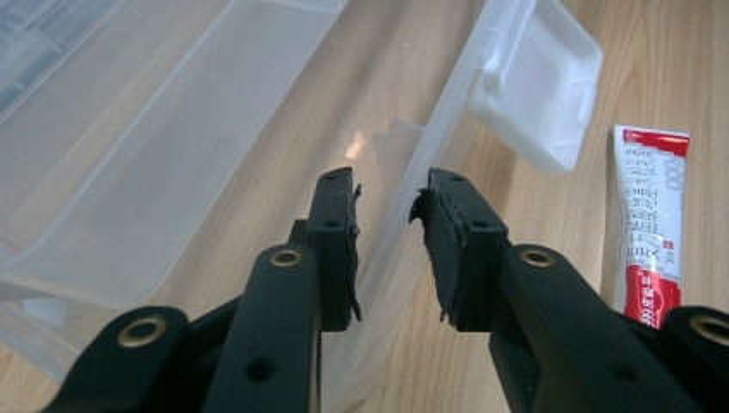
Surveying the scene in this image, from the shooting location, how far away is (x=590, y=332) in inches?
2.16

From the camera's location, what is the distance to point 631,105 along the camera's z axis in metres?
0.215

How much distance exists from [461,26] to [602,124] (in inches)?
4.68

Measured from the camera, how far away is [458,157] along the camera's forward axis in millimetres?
213

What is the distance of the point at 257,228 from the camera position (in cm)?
21.4

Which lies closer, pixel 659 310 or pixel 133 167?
pixel 659 310

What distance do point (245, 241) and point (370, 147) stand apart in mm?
91

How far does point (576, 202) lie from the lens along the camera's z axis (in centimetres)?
19.5

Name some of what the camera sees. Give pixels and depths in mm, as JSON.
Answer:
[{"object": "tube", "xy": [649, 215], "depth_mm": 168}]

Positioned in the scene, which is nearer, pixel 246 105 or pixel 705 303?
pixel 705 303

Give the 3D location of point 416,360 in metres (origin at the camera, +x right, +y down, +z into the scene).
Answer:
(0.024, 0.071, 0.173)

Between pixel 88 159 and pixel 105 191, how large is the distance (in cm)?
3.1

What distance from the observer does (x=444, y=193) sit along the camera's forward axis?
0.094 meters

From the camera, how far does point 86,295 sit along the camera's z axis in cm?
20.5

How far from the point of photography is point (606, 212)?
190 millimetres

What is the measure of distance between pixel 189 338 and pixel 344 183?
0.174 ft

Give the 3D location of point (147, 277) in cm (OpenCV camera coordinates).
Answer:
(-12.0, 3.9, 20.5)

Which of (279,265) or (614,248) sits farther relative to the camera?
(614,248)
